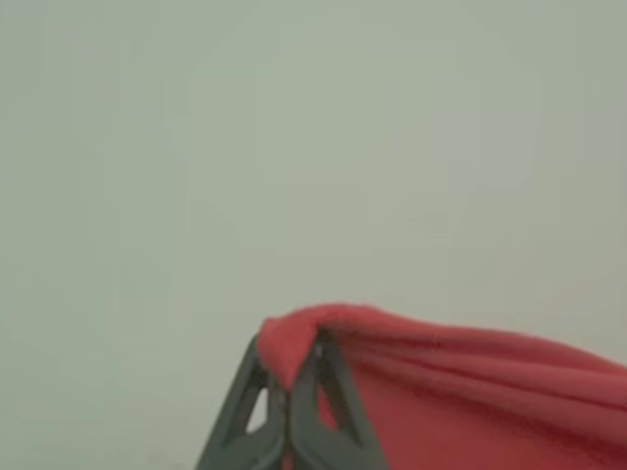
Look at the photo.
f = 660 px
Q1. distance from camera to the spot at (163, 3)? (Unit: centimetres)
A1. Looks like 37 centimetres.

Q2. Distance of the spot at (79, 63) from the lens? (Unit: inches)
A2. The spot at (79, 63) sits about 14 inches away.

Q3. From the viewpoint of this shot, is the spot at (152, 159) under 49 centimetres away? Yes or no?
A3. Yes

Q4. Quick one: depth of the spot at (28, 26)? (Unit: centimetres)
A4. I'd say 34 centimetres.

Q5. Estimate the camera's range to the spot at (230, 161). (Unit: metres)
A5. Maybe 0.38 metres.

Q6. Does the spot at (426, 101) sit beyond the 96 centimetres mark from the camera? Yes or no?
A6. No

